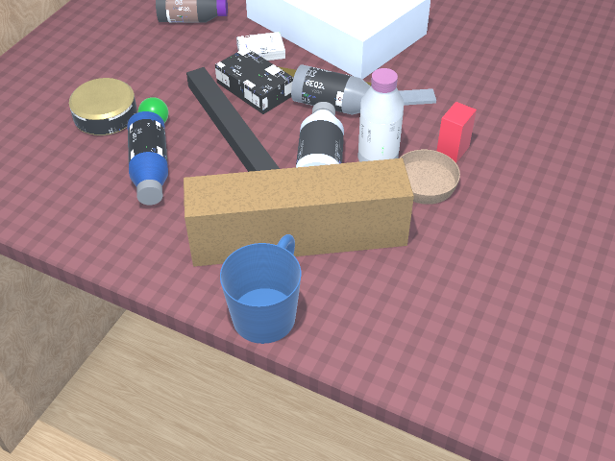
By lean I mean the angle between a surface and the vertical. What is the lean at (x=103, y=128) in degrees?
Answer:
0 deg
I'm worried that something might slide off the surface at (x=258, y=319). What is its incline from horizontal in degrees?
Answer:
84 deg
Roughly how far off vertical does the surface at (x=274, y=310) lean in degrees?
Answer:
5 deg
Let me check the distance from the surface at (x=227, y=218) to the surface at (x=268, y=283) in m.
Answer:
0.085 m
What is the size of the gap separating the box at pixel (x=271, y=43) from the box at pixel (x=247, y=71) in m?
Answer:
0.005 m
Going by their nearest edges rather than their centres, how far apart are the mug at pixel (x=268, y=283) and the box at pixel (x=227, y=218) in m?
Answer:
0.011 m
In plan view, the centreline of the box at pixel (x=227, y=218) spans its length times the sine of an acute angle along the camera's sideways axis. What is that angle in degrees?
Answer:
83 deg
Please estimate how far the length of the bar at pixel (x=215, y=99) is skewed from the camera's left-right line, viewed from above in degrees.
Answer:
62 deg
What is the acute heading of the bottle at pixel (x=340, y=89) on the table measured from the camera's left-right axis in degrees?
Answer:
21 deg
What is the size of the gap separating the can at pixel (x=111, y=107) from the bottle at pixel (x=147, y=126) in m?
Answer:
0.023 m
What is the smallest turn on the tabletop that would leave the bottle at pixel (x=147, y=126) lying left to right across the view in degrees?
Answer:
80 deg
